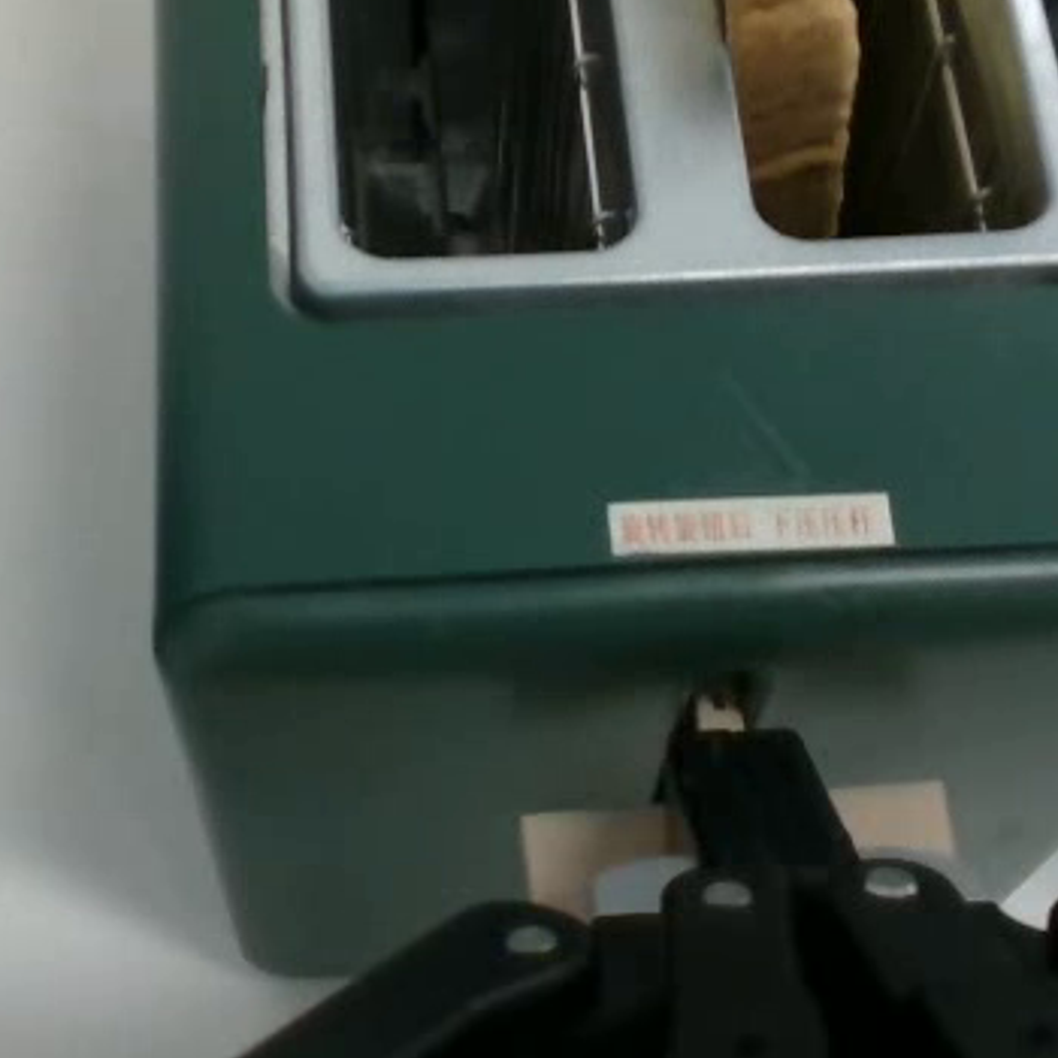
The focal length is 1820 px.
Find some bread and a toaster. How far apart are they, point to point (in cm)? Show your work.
Bread: at (787, 4), depth ≈ 21.2 cm
Toaster: at (551, 457), depth ≈ 19.6 cm
Difference across the image ≈ 6.0 cm
Depth difference = 21.2 − 19.6 = 1.6 cm
Total distance = √(difference across the image² + depth difference²) = √(6.0² + 1.6²) = 6.2 cm
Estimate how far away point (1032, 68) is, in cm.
22.0
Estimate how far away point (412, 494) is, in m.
0.19
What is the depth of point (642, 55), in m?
0.22
